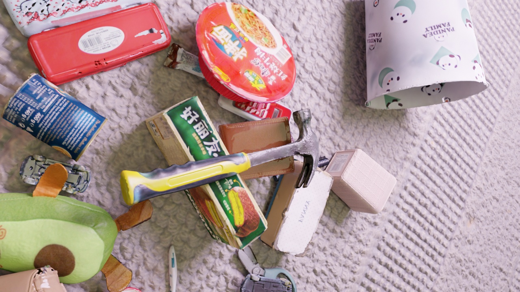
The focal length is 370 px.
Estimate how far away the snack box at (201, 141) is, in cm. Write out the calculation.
Endpoints: (169, 107), (247, 246)
True size: about 25.5 cm
Size in pixels = sqrt((247 - 169)^2 + (246 - 107)^2) = 159 px
Distance = focal length * true size / size in pixels = 370 * 25.5 / 159 = 59.3 cm
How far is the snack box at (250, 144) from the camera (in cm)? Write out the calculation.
Endpoints: (220, 138), (291, 138)
True size: about 12.9 cm
Size in pixels = 291 - 220 = 71 px
Distance = focal length * true size / size in pixels = 370 * 12.9 / 71 = 67.2 cm
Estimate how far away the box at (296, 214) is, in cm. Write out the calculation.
Endpoints: (318, 167), (285, 253)
True size: about 17.1 cm
Size in pixels = sqrt((318 - 285)^2 + (253 - 167)^2) = 92 px
Distance = focal length * true size / size in pixels = 370 * 17.1 / 92 = 68.8 cm
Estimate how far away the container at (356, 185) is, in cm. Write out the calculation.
Endpoints: (331, 159), (385, 204)
True size: about 14.3 cm
Size in pixels = sqrt((385 - 331)^2 + (204 - 159)^2) = 70 px
Distance = focal length * true size / size in pixels = 370 * 14.3 / 70 = 75.6 cm
